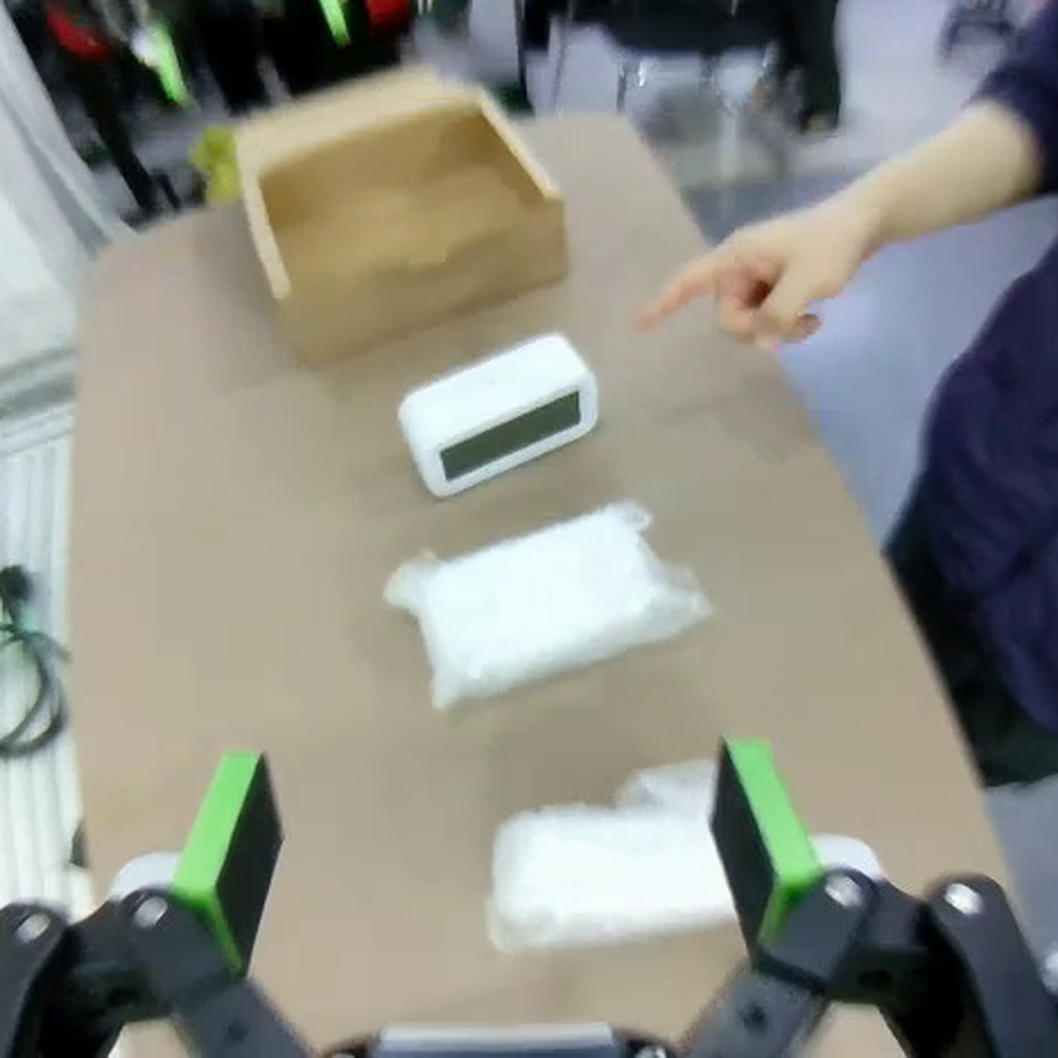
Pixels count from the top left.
Cutting away the image from the top down, is the wrapped clock at pixel 543,600 gone before the unwrapped clock at pixel 498,414?
No
With y pointing up, when moving the mouse from the unwrapped clock at pixel 498,414 to the wrapped clock at pixel 543,600, is the vertical offset positive or negative?
Negative
